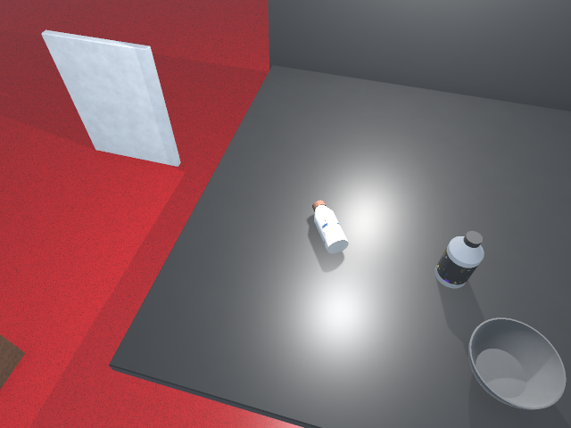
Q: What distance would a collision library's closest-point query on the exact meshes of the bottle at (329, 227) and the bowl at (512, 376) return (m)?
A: 0.288
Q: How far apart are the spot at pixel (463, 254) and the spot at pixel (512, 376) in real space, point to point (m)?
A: 0.225
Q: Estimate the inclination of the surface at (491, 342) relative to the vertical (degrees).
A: 34
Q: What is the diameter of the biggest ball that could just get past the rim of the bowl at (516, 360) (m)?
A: 0.144
